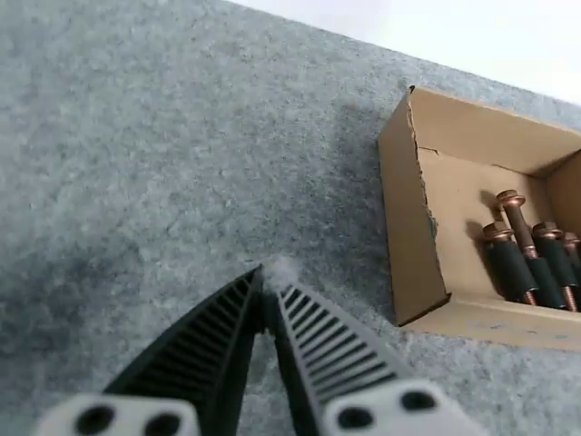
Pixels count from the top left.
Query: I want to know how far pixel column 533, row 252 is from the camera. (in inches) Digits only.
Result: 11
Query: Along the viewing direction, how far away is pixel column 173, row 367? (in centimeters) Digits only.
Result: 9
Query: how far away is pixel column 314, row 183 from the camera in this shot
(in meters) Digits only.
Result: 0.28
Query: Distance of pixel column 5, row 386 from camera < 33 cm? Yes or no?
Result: yes
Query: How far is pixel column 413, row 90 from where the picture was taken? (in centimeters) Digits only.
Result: 28
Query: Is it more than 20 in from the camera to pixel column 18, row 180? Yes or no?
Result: no
